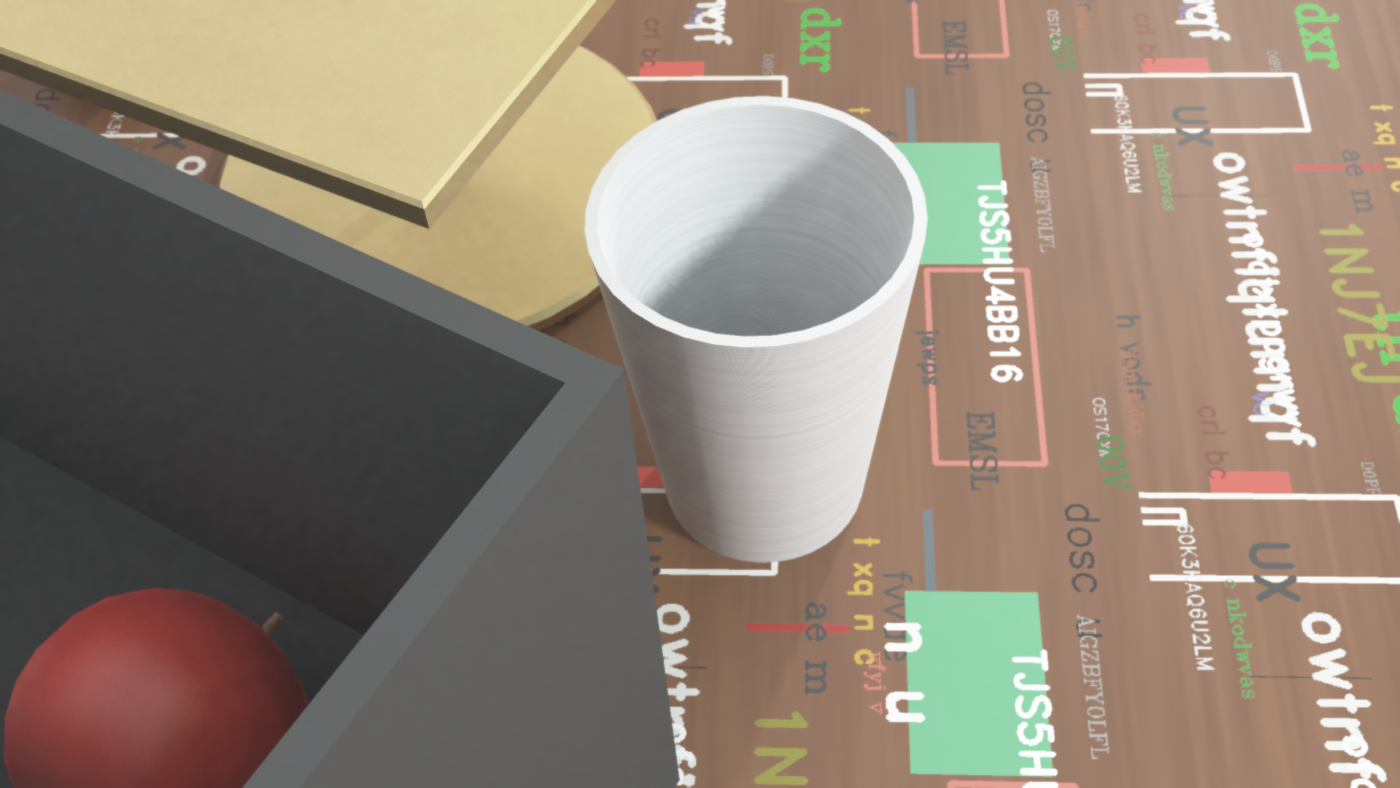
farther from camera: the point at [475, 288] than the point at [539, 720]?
Yes.

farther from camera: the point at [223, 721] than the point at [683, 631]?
No.

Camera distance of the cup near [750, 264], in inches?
18.6

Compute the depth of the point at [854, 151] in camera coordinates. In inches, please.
17.0

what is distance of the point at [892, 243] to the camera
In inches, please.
17.0

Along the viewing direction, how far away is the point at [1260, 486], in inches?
19.2

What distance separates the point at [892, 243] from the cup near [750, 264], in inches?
2.1

